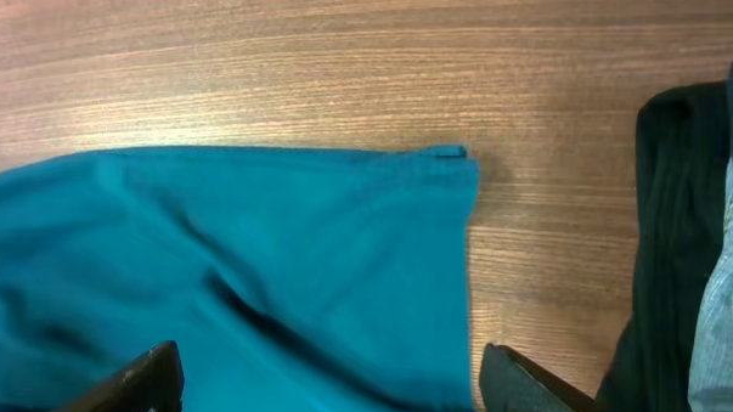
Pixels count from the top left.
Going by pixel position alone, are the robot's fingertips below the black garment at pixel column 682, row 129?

Yes.

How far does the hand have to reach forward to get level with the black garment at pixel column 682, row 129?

0.122 m from the fingertips.

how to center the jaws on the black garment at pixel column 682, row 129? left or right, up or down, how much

Jog 0.168 m right and 0.031 m up.

